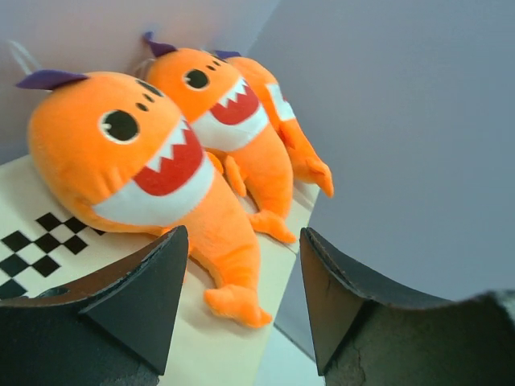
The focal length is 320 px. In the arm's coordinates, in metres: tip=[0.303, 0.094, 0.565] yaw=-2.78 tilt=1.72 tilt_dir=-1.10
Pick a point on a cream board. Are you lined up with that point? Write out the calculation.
Cream board: at (52, 249)
Going straight down, the gripper lands at: (148, 329)
Error right in the picture ≈ -0.078 m
Error up in the picture ≈ 0.032 m
Picture right, in the arm's axes = (cos(yaw), sin(yaw)) = (cos(-2.78), sin(-2.78)) = (-0.935, -0.354)
Picture up, in the arm's axes = (-sin(yaw), cos(yaw)) = (0.354, -0.935)
Move = error right × picture right + error up × picture up = -0.078 × (-0.935, -0.354) + 0.032 × (0.354, -0.935) = (0.084, -0.002) m
Goal = tip + move = (0.303, 0.094) + (0.084, -0.002) = (0.387, 0.092) m
Length of the move = √(0.084² + (-0.002)²) = 0.084 m
Lined up (within 0.02 m)? 0.084 ≥ 0.02, so no
